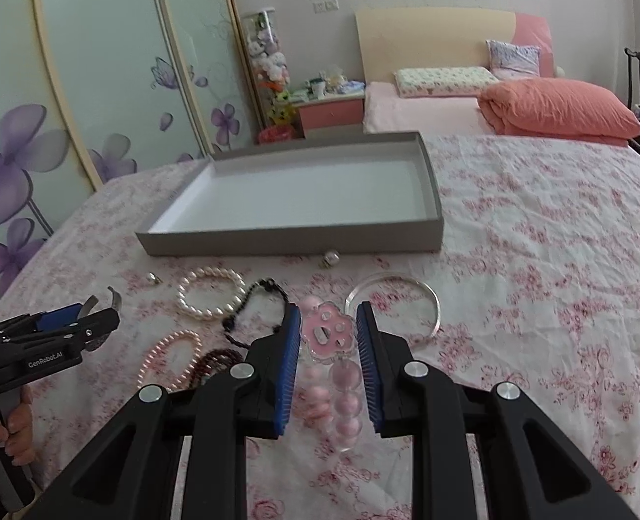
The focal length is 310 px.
Prompt: How far back from the lens is the flower charm at 330,335 (millimetres)? Tell me briefly.
Response: About 124 mm from the camera.

Prompt: How far into the scene is pixel 469,154, counting from the camera (millimetres)? Tell me briefly.
Response: Roughly 371 mm.

Prompt: Tell me the distance from the camera to pixel 160,211. [millimetres] Tell me briefly.
Response: Maybe 352 mm.

